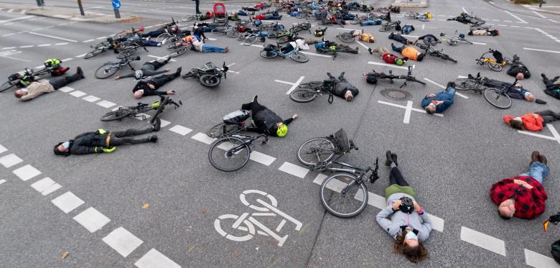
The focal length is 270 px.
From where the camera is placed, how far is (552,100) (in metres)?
10.6

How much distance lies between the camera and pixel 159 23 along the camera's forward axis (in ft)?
77.2

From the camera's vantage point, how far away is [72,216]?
570 centimetres

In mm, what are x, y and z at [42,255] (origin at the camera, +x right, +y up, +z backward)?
(-4381, -2240, -4922)

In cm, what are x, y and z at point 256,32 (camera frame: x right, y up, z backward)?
(-161, 698, -1838)

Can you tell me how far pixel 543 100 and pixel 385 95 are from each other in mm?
5897

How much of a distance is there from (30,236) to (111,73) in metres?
9.82

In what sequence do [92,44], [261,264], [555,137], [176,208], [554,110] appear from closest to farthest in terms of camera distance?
[261,264], [176,208], [555,137], [554,110], [92,44]

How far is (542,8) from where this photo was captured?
30984 millimetres

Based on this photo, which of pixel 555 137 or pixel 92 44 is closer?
pixel 555 137

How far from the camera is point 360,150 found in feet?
25.3

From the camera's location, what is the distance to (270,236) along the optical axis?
5.27 meters

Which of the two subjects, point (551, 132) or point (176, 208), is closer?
point (176, 208)

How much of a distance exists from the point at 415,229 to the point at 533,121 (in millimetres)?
7024

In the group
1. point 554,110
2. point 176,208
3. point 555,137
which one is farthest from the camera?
point 554,110

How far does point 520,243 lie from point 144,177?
831 centimetres

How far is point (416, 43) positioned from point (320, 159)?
1364cm

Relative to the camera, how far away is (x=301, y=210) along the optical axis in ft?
19.1

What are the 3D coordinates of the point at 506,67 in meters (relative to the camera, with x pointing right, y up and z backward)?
(11.69, 3.45, -13.76)

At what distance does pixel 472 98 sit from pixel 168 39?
17992mm

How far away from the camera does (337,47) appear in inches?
602

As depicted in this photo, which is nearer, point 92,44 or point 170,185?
point 170,185

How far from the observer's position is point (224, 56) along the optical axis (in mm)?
15594
